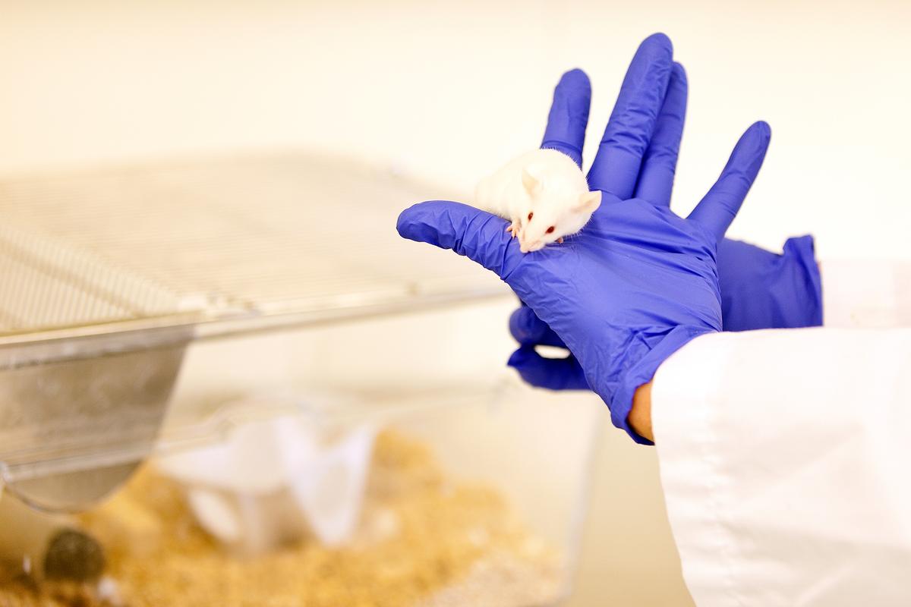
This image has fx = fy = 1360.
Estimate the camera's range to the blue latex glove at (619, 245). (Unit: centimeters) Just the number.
66.4
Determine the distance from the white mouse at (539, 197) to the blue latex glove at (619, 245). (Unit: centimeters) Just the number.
6.2
